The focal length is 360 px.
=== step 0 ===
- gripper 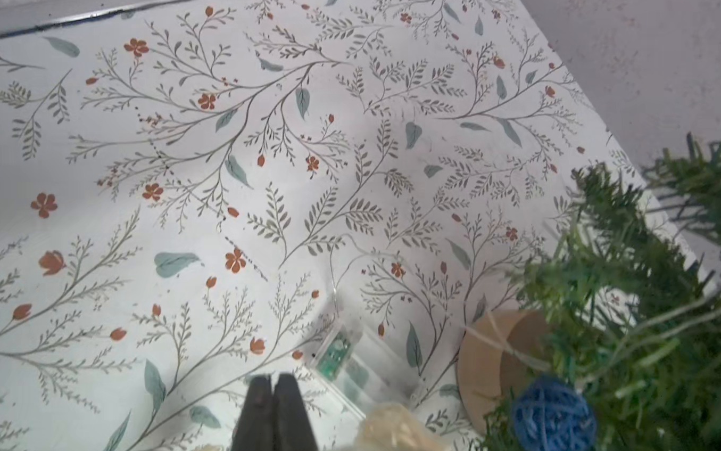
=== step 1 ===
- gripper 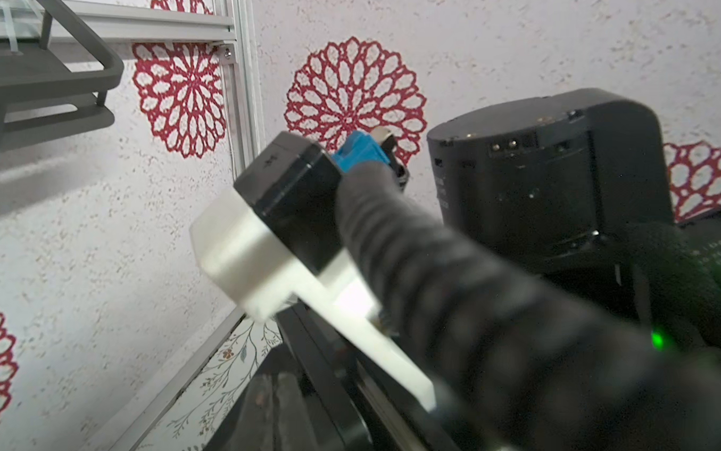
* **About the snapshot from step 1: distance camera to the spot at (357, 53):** 48.3 cm
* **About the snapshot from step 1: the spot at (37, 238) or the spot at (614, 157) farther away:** the spot at (37, 238)
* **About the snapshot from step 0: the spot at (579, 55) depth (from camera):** 57.4 cm
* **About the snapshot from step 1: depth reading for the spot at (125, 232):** 34.8 cm
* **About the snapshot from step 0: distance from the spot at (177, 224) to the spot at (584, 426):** 24.5 cm
